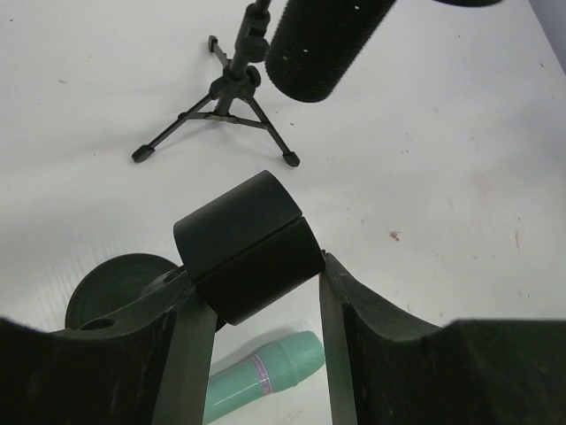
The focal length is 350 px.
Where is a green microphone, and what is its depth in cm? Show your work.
Location: (289, 359)
Edge pixels: (251, 356), (267, 394)
Span in the image = √((267 − 251)² + (394 − 356)²) = 41 px
Real span ≈ 3.6 cm
Distance = focal length × real span ÷ span in the image = 350 × 3.6 ÷ 41 = 30.7 cm
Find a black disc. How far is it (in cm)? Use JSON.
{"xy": [115, 283], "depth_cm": 30.4}
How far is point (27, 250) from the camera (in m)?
0.301
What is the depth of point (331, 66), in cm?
15.1
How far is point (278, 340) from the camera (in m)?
0.337
